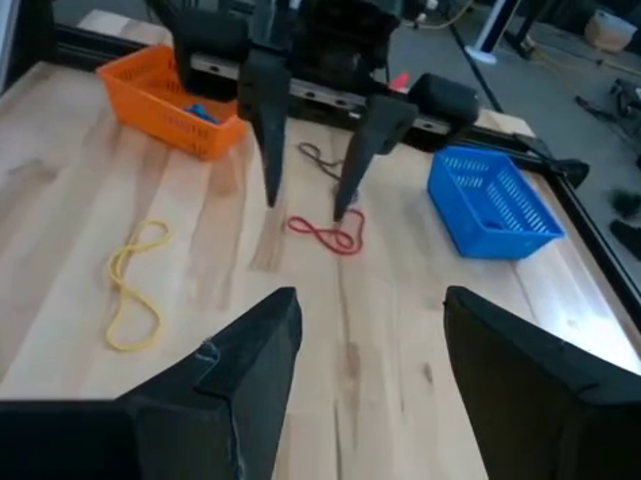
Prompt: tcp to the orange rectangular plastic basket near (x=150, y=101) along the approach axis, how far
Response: about 37.6 cm

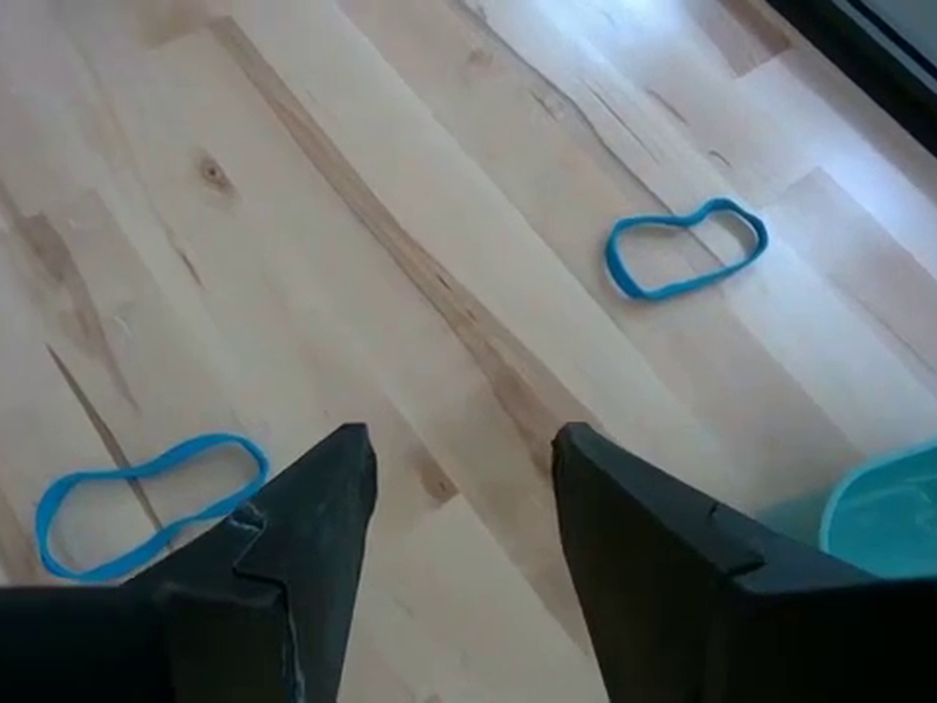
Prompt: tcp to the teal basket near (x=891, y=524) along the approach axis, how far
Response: about 9.2 cm

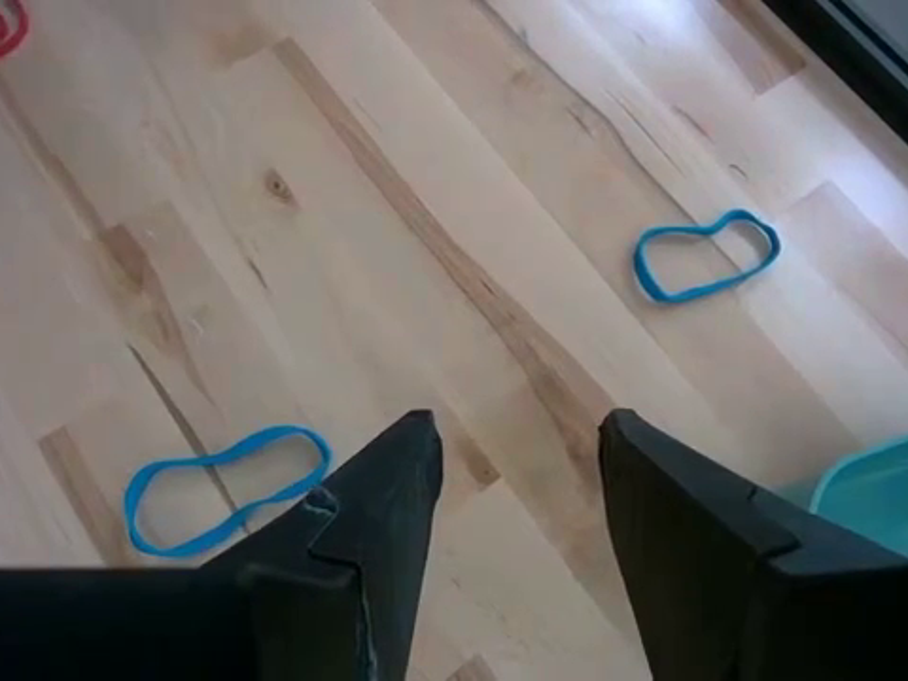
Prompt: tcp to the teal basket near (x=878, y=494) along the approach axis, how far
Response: about 11.3 cm

